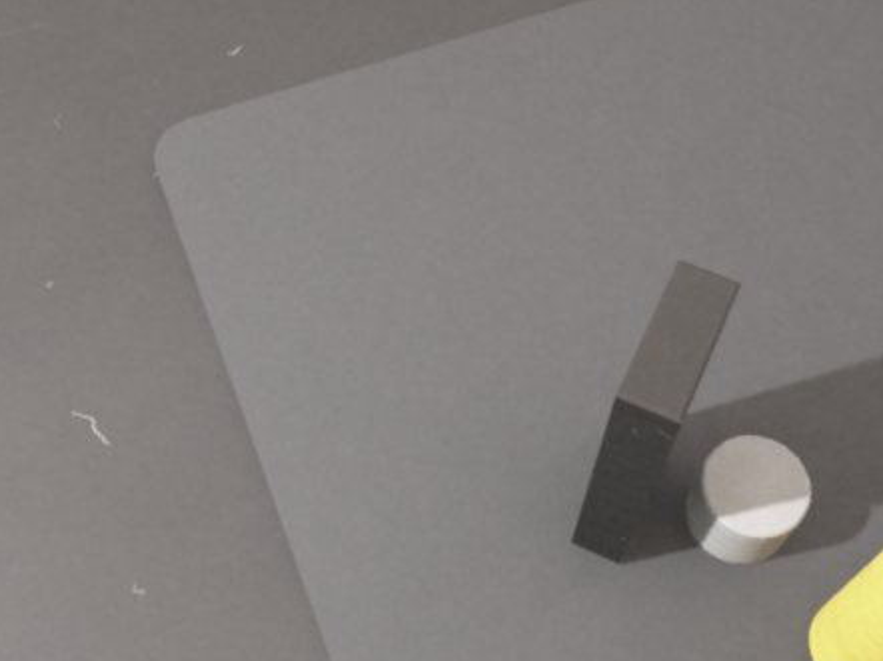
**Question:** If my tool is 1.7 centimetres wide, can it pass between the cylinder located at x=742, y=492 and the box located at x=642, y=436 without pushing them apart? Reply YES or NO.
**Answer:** NO.

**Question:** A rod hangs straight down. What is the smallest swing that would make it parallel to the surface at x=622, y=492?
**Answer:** 0°.

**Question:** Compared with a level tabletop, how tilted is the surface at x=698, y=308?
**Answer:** 0°.

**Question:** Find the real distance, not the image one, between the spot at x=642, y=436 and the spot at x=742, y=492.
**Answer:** 6.2 centimetres.

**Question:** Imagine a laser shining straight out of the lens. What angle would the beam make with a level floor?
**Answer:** 61°.

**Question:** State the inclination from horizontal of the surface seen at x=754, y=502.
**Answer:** 0°.

